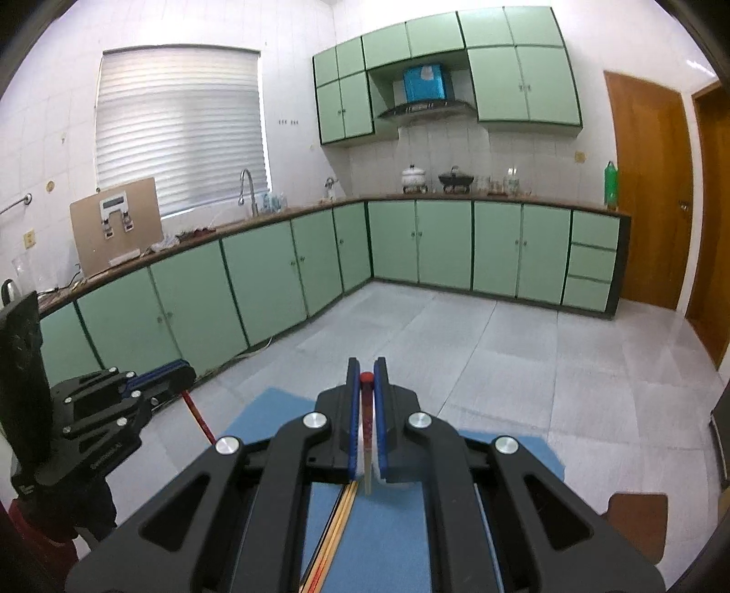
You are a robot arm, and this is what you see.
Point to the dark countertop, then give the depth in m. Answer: (456, 196), 1.86m
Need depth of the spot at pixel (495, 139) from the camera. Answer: 1.91m.
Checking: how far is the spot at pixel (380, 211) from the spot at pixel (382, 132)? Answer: 0.76m.
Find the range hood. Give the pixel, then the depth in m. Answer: (424, 106), 1.75m
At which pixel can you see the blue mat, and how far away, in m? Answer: (392, 538), 0.27m
